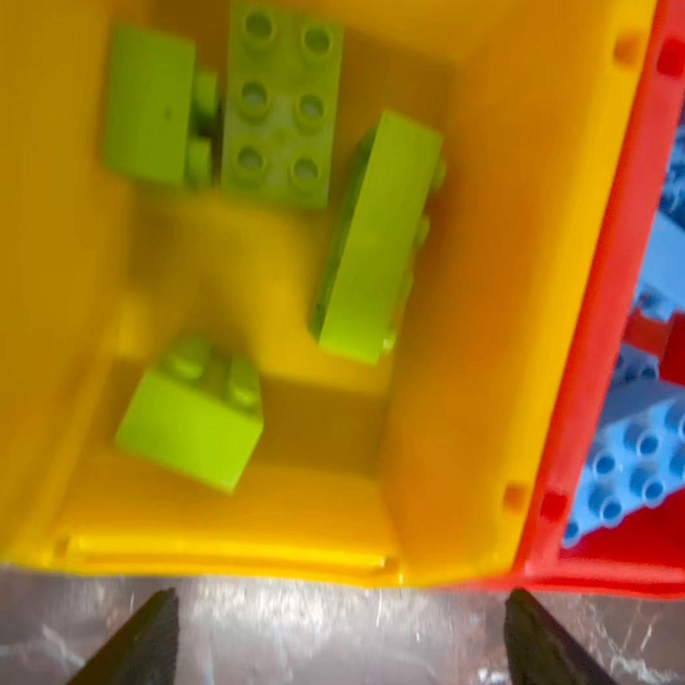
As the wrist camera sees it, which direction, right or left, takes the gripper away from contact with the lime green brick at [163, 95]? right
After a horizontal flip of the picture, which one should I tell a viewer is the leftmost, the studs-up brick at [643, 462] or the small lime green lego at [194, 422]? the studs-up brick
To have a horizontal scan of the image reach the small lime green lego at [194, 422] before the studs-up brick at [643, 462], should it begin at the right or left edge? left
